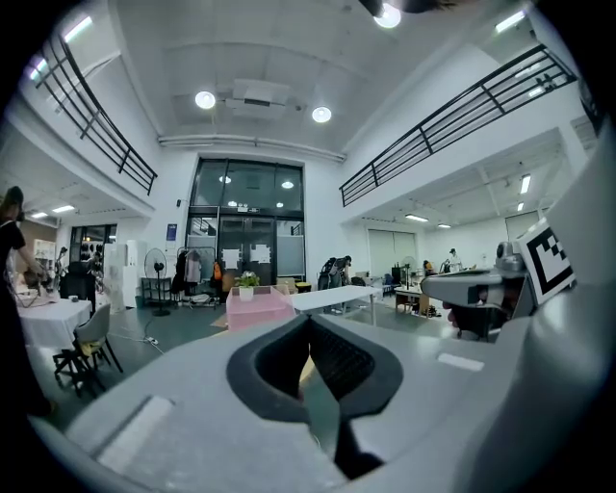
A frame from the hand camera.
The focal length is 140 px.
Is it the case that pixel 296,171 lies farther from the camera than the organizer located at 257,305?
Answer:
Yes
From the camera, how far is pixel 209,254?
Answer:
334.6 cm
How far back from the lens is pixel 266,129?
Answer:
357.5 cm
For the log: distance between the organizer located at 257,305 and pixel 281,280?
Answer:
327.0 cm
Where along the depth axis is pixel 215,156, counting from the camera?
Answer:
377.0 cm
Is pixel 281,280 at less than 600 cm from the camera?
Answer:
Yes
